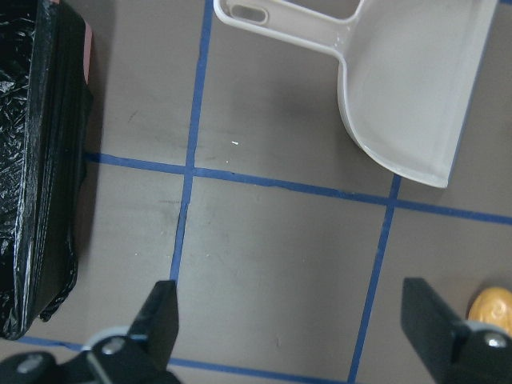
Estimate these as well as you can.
Relative to the end effector, the dustpan at pixel <408, 54> falls on the right.
Looking down the gripper's axis, the fingertips are behind the dustpan at pixel <408, 54> by 29 cm.
From the wrist cam's viewpoint, getting the tool on the dustpan at pixel <408, 54> means going up.
